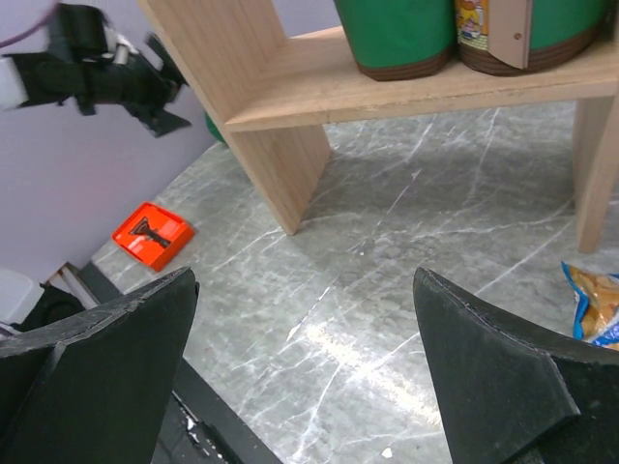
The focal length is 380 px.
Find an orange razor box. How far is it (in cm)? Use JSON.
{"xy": [153, 234], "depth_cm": 71.3}
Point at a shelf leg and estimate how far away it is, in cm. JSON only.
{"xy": [596, 121], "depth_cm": 34.9}
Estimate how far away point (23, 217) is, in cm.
69.2
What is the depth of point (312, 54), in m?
0.481
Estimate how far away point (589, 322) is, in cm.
33.7
